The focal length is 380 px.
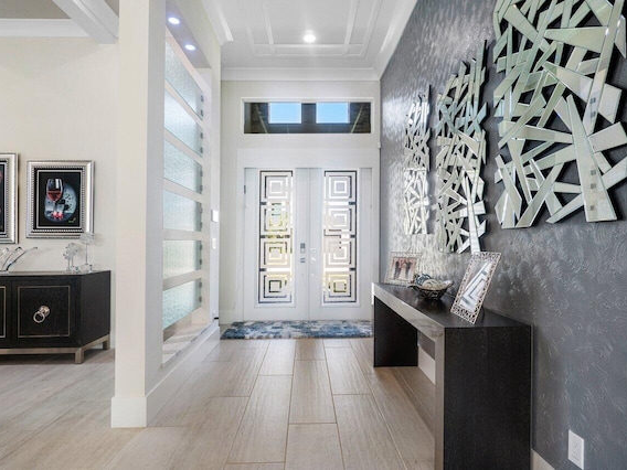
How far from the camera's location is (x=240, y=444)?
2.00 metres

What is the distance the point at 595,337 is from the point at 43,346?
4.01m

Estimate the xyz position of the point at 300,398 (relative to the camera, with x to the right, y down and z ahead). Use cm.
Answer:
(-9, 113, 260)

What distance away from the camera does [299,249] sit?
514cm

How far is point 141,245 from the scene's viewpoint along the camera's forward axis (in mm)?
2243

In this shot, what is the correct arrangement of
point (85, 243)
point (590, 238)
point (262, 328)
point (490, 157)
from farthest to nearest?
point (262, 328) → point (85, 243) → point (490, 157) → point (590, 238)

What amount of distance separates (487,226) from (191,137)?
2.66 meters

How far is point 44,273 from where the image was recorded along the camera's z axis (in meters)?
3.48

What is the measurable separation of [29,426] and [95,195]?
228 cm

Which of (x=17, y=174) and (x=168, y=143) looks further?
(x=17, y=174)

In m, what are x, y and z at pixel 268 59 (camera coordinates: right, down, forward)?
(-0.57, -2.22, 4.75)

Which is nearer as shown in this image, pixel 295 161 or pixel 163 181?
pixel 163 181

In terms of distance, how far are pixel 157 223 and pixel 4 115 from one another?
2741mm

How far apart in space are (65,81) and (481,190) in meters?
4.09

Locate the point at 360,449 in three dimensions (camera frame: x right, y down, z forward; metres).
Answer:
(0.24, 1.11, 1.96)

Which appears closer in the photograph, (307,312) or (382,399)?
(382,399)

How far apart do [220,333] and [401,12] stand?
3.88 meters

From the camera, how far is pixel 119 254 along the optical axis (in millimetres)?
2235

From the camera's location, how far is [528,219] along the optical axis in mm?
1668

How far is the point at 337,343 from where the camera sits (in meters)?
4.07

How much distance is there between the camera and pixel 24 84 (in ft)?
12.4

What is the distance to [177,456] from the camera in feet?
6.17

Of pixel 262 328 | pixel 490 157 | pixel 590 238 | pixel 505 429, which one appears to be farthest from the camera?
pixel 262 328
